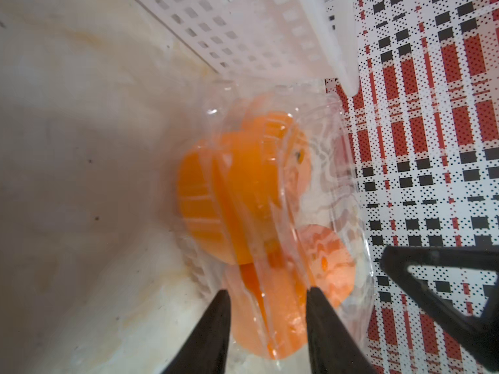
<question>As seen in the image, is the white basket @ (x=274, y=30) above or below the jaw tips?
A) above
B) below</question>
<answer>A</answer>
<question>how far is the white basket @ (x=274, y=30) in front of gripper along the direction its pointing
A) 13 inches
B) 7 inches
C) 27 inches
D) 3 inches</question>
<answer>D</answer>
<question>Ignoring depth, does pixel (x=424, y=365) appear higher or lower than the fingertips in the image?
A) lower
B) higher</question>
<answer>A</answer>
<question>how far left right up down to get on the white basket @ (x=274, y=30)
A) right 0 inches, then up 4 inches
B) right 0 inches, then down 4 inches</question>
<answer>A</answer>
